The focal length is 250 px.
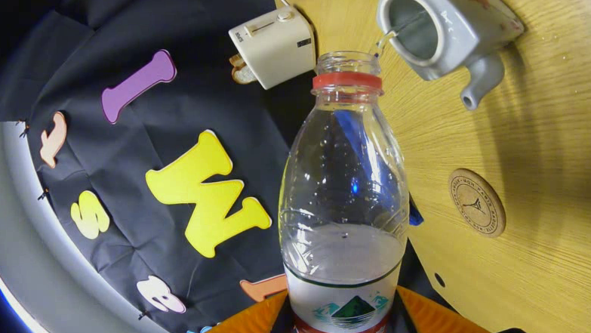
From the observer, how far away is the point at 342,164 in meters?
0.09

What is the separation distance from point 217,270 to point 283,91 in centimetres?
66.6

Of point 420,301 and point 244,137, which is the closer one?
point 420,301

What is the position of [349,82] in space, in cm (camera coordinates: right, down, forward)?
(2.1, -4.1, 9.6)

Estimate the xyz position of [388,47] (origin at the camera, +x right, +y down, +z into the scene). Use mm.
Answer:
(110, -182, 264)

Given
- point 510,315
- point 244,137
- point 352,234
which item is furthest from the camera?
point 244,137

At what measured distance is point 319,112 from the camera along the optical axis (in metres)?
0.10

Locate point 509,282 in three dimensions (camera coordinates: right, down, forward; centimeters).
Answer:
(32.0, 19.6, 21.8)

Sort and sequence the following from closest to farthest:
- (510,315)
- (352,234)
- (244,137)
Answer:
(352,234)
(510,315)
(244,137)

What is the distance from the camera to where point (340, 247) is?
87 millimetres

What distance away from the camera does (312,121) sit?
10.2 centimetres

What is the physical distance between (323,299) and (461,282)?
1.918ft

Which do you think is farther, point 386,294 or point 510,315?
point 510,315

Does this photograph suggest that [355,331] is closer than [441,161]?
Yes

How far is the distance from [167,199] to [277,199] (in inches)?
14.03

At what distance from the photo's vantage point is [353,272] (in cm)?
8.5

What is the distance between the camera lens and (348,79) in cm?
9.6

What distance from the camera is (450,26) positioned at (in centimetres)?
9.3

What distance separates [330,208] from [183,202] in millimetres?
690

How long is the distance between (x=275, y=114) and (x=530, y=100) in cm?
57.5

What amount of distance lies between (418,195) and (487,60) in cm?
42.6

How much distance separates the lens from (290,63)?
0.46 metres

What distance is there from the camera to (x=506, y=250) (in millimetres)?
210
